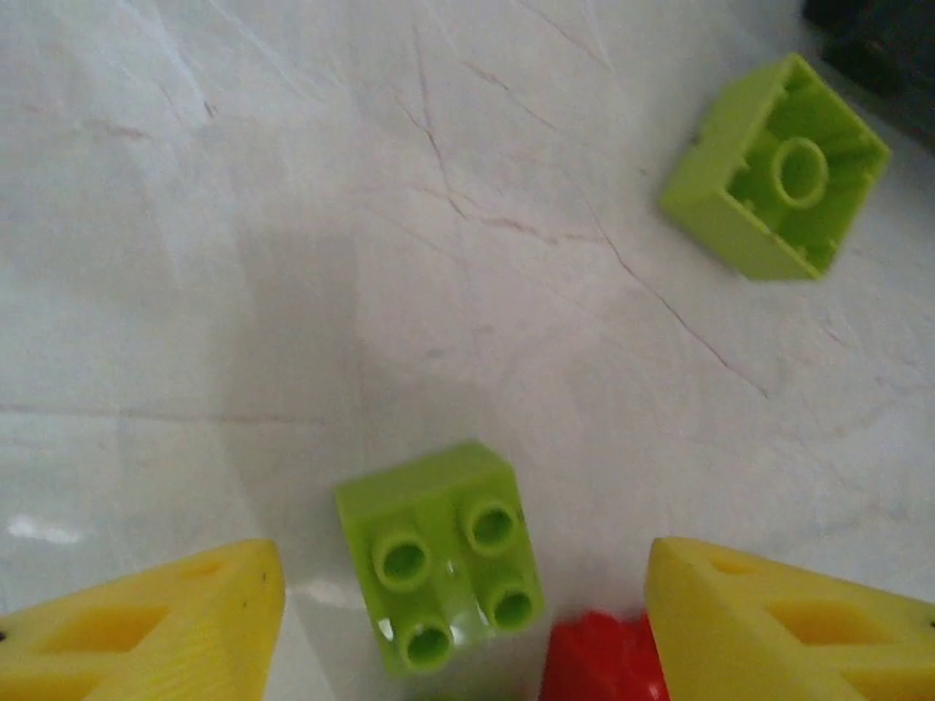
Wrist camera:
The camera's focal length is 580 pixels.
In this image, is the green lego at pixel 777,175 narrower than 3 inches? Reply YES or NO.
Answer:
YES.
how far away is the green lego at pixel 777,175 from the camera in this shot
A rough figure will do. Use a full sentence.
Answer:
The estimated depth of the green lego at pixel 777,175 from the camera is 4 inches.
